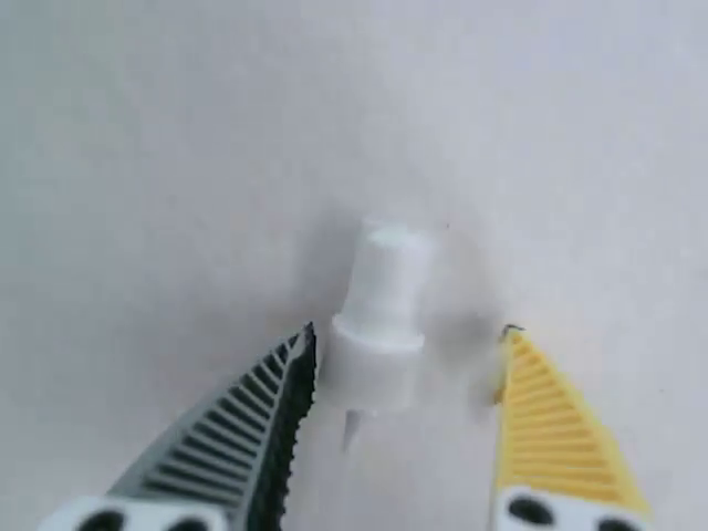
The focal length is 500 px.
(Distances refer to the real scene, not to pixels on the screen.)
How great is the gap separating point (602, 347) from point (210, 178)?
100 millimetres

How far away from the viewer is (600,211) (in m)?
0.111

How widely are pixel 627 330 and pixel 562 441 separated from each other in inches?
1.65

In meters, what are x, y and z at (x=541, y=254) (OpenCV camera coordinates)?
(0.042, -0.003, 0.114)

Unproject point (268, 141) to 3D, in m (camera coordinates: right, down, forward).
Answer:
(-0.019, -0.028, 0.109)

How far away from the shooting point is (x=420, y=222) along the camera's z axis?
0.114 meters

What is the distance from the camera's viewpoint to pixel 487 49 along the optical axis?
0.102 metres

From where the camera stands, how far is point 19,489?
140mm

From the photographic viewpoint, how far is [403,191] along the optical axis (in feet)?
0.364

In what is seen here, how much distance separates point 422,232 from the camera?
115 millimetres

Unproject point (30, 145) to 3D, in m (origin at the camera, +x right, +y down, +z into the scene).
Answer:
(-0.073, -0.027, 0.112)

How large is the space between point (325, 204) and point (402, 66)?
0.108 feet

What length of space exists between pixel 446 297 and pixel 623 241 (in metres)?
0.041

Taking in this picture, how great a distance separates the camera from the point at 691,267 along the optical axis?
11.4cm

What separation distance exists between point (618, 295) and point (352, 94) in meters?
0.076

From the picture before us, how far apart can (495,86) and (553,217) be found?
0.031 meters

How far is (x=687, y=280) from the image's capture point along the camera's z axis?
0.115 m

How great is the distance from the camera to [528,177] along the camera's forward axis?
0.358ft
